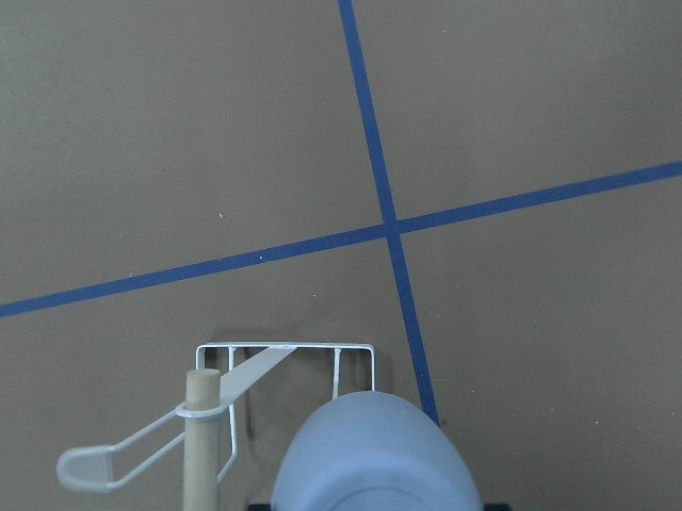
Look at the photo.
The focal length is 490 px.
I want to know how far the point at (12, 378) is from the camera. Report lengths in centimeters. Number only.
40.0

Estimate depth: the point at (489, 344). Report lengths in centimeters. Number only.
35.7

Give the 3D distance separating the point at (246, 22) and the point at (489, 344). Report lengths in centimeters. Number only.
30.4

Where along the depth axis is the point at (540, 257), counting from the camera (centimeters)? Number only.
35.4

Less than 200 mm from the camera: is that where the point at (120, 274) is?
No.

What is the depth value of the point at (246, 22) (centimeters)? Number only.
38.1

